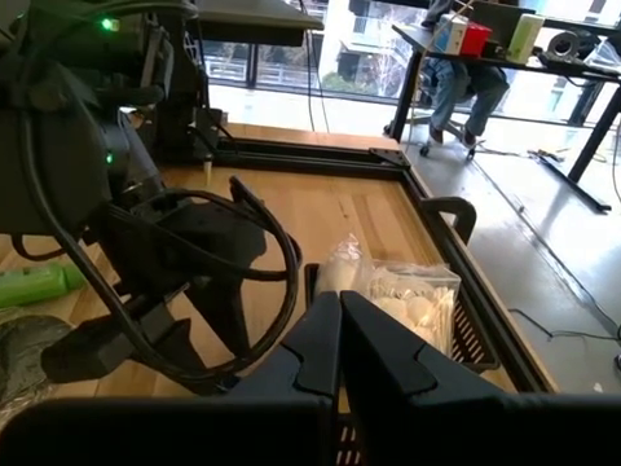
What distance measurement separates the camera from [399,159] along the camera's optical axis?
0.734 metres

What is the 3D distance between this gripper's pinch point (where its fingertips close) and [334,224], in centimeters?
46.1

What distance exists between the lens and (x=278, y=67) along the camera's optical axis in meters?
3.524

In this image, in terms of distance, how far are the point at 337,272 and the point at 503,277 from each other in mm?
1858

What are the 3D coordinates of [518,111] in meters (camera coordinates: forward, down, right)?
(3.655, -1.048, 1.799)

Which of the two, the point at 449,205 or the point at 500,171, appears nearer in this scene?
the point at 449,205

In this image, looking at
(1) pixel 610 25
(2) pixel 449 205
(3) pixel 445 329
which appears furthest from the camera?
(1) pixel 610 25

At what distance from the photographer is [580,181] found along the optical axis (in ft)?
10.020

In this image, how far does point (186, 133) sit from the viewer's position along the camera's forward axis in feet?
2.049

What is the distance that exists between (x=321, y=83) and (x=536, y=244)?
7.026 ft

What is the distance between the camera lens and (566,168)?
319.4 centimetres

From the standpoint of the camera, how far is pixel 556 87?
354.3 centimetres

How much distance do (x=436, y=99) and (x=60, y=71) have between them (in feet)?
9.763

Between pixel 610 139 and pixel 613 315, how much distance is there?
8.095 ft

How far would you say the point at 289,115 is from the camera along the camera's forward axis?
3.198 m

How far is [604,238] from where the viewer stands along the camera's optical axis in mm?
2437

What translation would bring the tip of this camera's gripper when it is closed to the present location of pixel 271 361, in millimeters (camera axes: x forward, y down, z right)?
(-42, 2, -15)

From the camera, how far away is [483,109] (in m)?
2.923

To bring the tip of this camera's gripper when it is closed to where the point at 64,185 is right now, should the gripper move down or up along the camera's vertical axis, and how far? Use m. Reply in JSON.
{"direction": "up", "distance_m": 0.040}

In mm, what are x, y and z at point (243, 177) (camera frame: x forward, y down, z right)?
(635, -83, -101)

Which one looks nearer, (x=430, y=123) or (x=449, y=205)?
(x=449, y=205)

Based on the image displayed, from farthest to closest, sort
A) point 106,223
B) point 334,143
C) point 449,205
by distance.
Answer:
point 334,143, point 449,205, point 106,223

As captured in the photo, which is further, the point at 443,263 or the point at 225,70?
the point at 225,70

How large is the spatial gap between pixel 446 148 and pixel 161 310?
127.32 inches

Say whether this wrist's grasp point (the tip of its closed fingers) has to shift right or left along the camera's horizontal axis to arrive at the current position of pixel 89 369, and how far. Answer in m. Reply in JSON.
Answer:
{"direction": "left", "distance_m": 0.123}

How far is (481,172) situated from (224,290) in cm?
295.7

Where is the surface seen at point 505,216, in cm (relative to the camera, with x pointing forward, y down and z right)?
(248.6, -9.5, 114.5)
